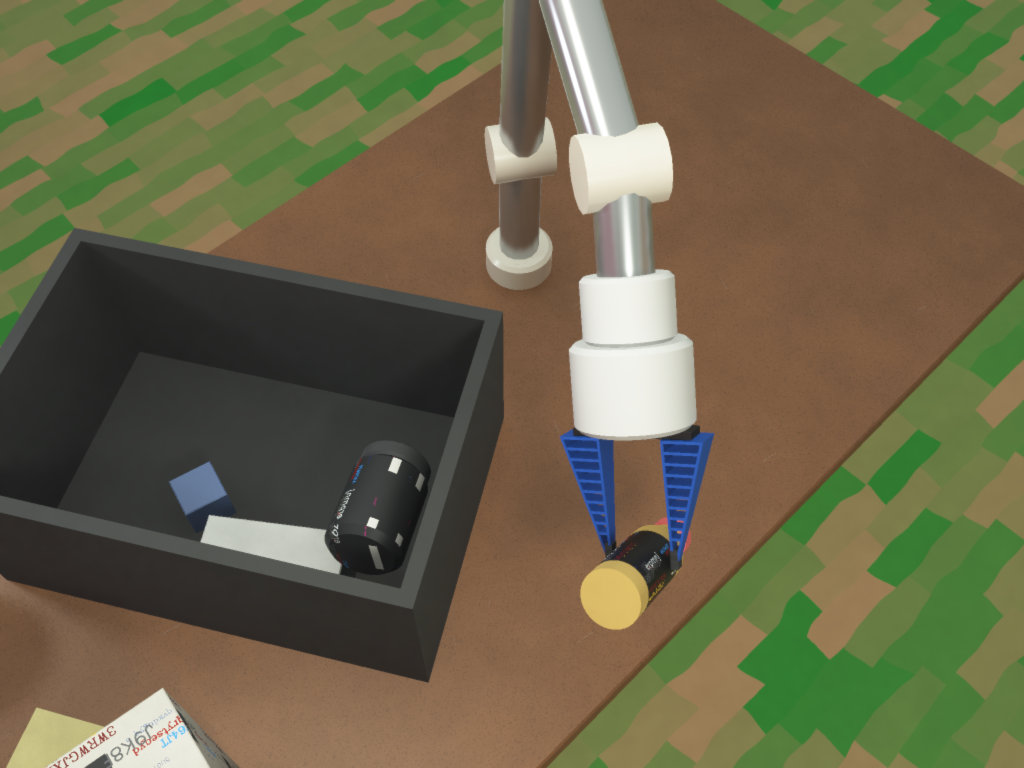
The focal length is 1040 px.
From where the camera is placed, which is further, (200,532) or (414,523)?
(200,532)

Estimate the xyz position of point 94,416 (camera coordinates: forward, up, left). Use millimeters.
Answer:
(964, -30, 388)

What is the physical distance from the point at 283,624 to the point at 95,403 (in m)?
0.31

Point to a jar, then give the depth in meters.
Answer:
(379, 508), 0.804 meters

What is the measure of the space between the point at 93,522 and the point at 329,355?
272 millimetres

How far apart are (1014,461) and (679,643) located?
0.71 meters

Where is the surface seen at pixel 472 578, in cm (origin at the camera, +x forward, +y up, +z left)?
(90.1, -16.9, 3.4)

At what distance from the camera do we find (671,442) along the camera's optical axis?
2.284 ft

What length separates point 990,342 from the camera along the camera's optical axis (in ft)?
6.56

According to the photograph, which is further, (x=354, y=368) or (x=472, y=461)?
(x=354, y=368)

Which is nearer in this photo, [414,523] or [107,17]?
[414,523]

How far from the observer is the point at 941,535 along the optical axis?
1.78 metres

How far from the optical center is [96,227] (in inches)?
84.61

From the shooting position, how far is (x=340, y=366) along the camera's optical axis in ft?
3.13

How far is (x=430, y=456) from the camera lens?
3.156 ft

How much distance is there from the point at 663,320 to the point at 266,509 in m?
0.43

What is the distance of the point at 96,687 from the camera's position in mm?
849

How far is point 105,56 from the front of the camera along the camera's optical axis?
2.43 m
